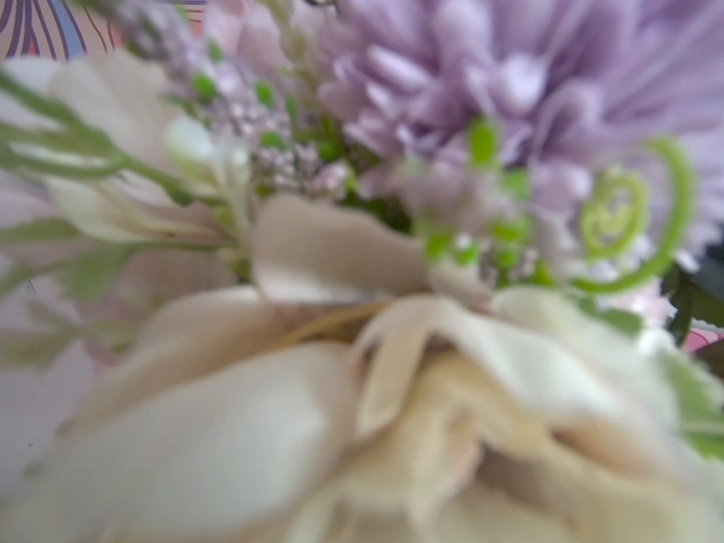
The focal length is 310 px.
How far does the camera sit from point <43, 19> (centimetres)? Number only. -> 38.2
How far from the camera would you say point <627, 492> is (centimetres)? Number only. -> 5.4
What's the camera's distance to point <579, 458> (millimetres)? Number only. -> 58
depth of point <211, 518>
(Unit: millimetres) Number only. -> 54
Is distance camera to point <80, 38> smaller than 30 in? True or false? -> true
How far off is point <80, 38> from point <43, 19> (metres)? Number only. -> 0.030
